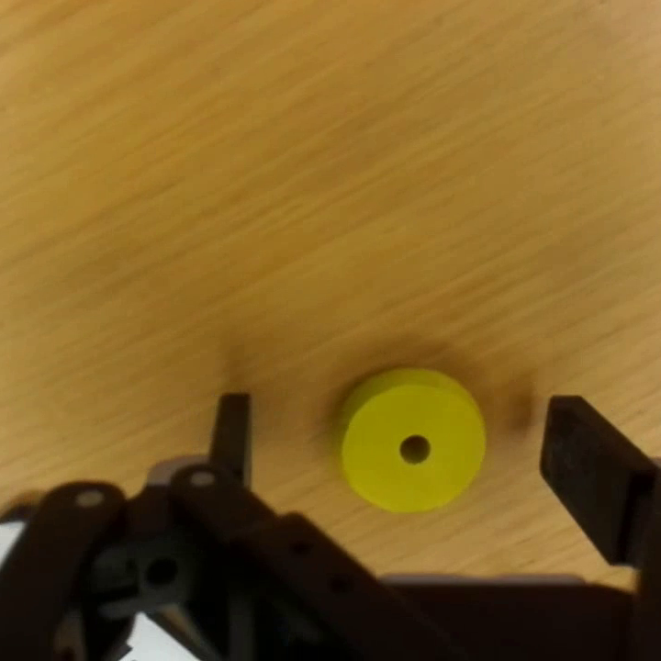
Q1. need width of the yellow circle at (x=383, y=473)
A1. About 0.035m

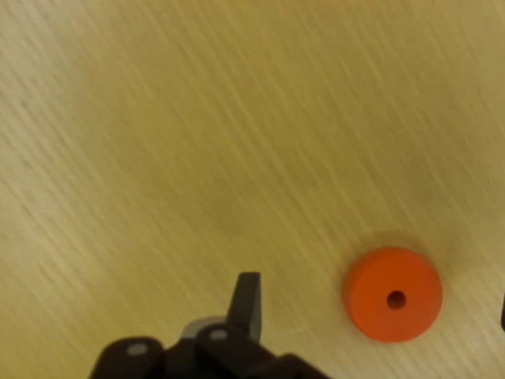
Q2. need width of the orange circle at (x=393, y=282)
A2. About 0.038m

